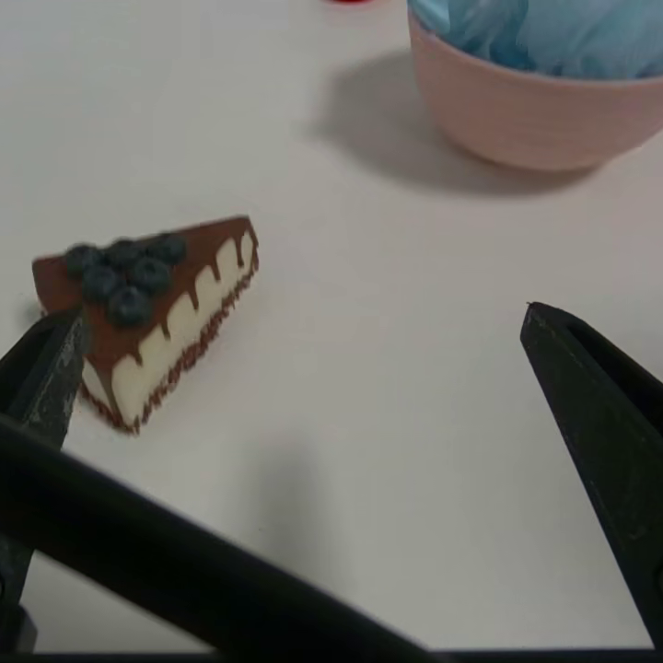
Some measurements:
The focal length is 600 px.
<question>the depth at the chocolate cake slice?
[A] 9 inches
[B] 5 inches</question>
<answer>A</answer>
